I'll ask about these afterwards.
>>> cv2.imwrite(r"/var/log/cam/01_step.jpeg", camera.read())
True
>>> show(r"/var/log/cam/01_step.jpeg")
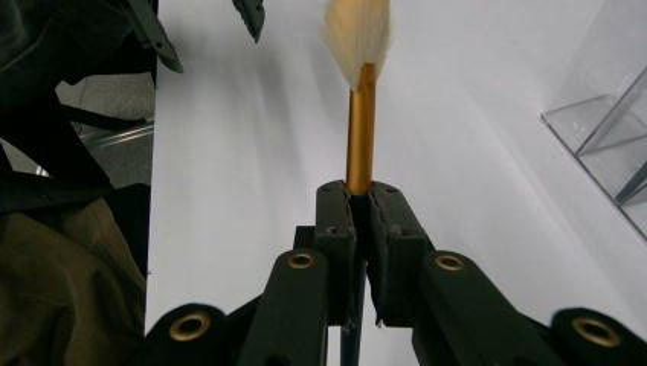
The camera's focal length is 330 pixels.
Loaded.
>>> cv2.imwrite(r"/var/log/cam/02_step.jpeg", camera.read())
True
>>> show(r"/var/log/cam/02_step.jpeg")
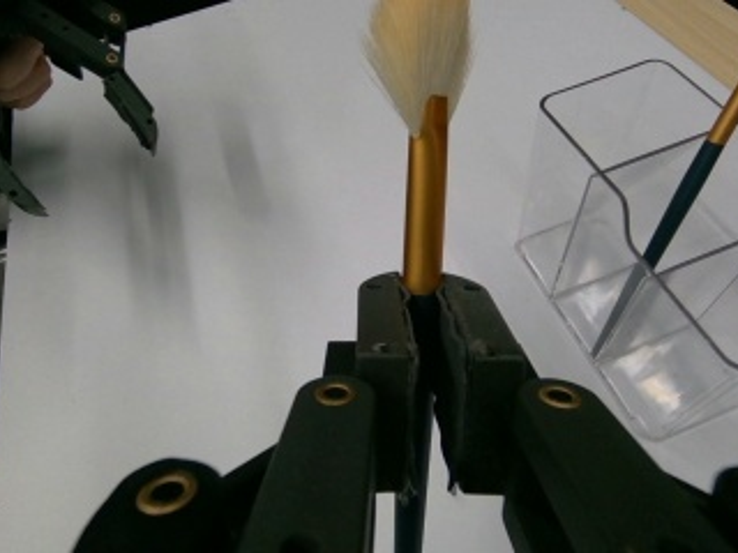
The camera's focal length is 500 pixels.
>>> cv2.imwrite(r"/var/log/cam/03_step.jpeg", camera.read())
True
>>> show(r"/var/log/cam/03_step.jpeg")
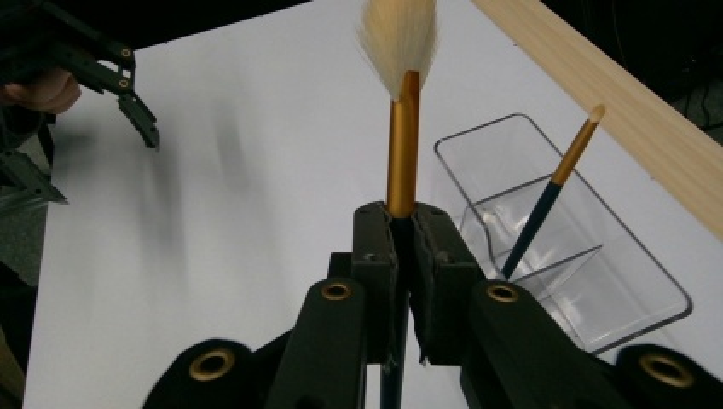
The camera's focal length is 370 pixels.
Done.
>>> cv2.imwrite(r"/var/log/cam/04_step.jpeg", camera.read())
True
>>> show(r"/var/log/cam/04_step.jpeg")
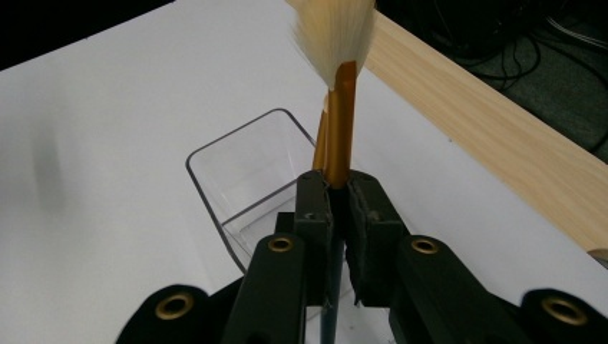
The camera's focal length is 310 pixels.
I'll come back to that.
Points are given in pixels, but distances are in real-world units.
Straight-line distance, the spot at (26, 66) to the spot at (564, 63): 72.4 inches.
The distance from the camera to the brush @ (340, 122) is 3.6 inches.
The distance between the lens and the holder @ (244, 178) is 7.6 inches.
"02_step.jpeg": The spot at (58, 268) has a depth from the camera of 13.0 inches.
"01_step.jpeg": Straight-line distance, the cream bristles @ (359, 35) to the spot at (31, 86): 14.7 inches.
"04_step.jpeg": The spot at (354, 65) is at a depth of 3.5 inches.
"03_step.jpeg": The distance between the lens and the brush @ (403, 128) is 3.6 inches.
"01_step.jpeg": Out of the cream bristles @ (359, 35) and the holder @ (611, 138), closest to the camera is the cream bristles.
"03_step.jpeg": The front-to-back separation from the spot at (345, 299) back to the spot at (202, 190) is 10.6 inches.
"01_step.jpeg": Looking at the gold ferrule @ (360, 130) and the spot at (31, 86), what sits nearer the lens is the gold ferrule @ (360, 130).
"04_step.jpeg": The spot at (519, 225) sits 8.9 inches from the camera.
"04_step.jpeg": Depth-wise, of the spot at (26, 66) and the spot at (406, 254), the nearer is the spot at (406, 254).
